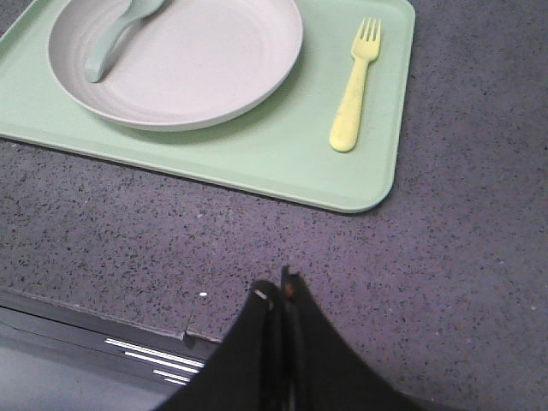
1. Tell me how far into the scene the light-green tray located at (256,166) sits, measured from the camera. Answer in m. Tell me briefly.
Looks like 0.341m.
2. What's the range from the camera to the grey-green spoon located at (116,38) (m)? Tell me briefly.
Estimated at 0.391m.
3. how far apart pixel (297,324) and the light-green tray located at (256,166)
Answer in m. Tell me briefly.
The distance is about 0.259m.
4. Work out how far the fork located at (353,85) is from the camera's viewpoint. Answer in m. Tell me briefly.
Maybe 0.379m.
